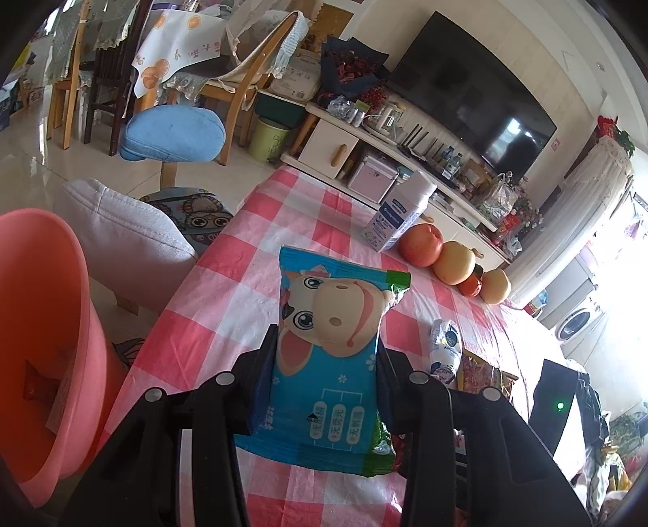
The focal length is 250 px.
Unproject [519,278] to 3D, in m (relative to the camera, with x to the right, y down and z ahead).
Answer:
(1.512, 0.081, 1.515)

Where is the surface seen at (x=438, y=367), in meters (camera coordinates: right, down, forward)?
(0.129, 0.113, 0.249)

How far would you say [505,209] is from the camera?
1356 millimetres

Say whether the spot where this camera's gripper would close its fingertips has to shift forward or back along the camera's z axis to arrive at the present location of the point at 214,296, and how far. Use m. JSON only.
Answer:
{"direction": "forward", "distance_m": 0.071}

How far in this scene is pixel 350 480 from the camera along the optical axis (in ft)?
0.460

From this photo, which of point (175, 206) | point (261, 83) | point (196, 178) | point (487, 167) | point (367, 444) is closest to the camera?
point (367, 444)

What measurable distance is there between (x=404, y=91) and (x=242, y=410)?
5.517 feet

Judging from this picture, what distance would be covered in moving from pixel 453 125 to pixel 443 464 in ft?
5.829

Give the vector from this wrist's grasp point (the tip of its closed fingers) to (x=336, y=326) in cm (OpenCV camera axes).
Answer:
(0.5, -1.1, -2.8)

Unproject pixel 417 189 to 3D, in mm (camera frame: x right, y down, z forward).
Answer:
(128, -110, 320)

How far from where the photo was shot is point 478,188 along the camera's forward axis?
143.7 cm

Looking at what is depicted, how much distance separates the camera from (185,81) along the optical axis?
31.98 inches

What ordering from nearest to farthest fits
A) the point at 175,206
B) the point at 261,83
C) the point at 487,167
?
the point at 175,206, the point at 261,83, the point at 487,167

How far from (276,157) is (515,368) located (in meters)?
1.530

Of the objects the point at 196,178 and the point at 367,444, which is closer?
the point at 367,444

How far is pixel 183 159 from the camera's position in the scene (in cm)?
47.1

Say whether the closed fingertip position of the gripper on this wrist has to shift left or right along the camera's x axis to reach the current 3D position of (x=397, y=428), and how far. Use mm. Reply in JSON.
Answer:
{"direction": "right", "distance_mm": 24}

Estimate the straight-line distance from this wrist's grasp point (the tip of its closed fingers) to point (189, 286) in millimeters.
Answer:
137

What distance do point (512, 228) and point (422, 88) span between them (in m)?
1.149

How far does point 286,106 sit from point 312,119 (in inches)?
7.22

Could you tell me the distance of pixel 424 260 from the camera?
392mm

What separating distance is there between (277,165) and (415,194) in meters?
1.289

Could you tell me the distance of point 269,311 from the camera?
8.64 inches

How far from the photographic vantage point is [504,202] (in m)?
1.326

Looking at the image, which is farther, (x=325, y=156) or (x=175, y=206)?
(x=325, y=156)

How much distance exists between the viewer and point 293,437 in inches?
3.36
